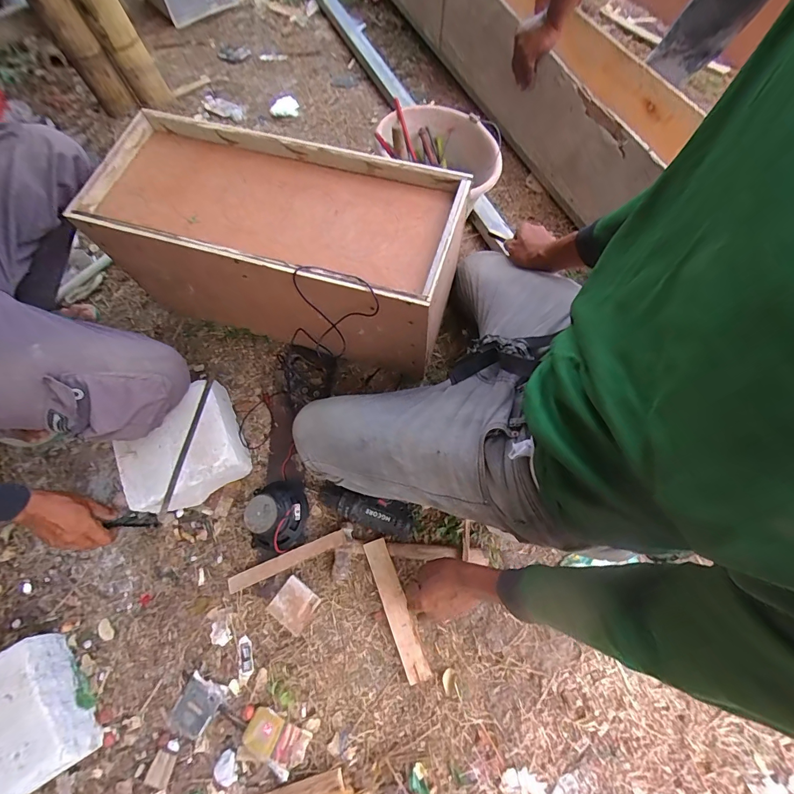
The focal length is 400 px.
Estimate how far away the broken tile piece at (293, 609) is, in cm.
70.7
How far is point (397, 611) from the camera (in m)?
0.669
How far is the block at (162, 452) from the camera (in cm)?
77.0
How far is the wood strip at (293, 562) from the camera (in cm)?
72.1
